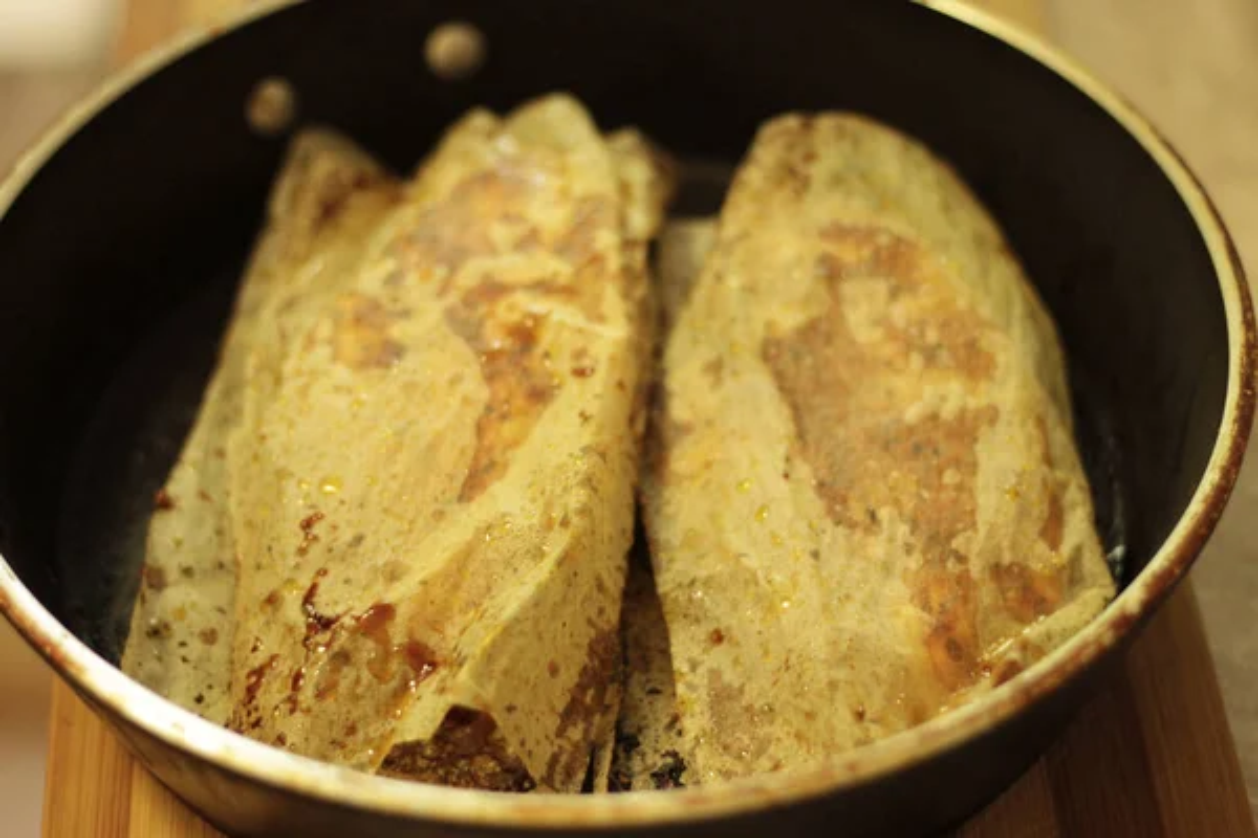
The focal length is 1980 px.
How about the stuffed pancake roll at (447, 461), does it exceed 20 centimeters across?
No.
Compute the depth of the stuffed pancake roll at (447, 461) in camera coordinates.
Roughly 42.0 centimeters.
